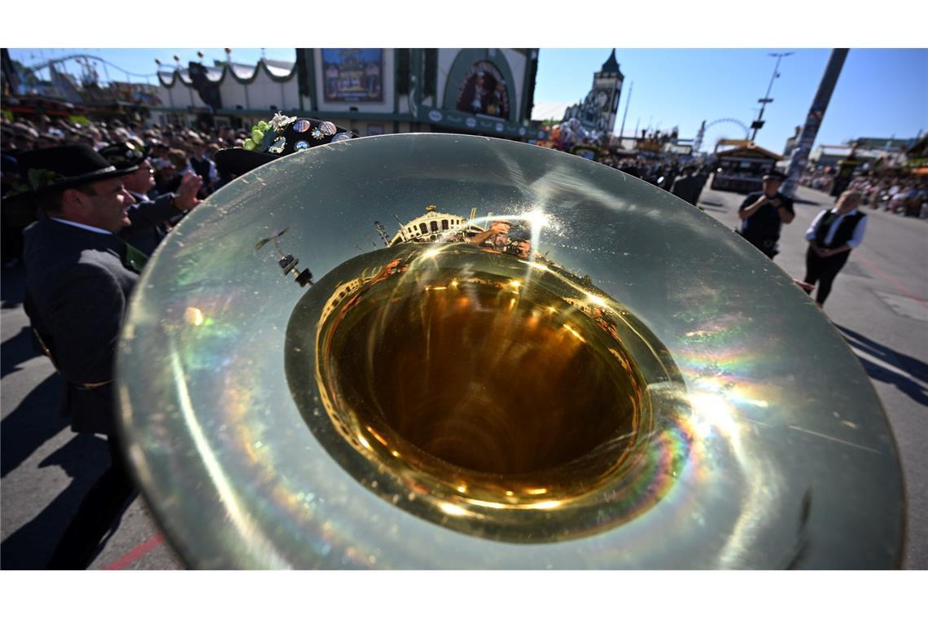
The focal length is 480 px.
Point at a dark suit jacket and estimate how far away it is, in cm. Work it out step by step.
Position in the image: (79, 312)
Opposite edges: (66, 225), (95, 431)
Size in the image = √((95 − 66)² + (431 − 225)²) = 208 px
Actual size ≈ 74.8 cm
Depth = focal length × actual size / size in the image = 480 × 74.8 / 208 = 172.6 cm
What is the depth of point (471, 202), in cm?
173.2
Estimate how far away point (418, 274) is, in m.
1.780
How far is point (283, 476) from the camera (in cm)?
103.5
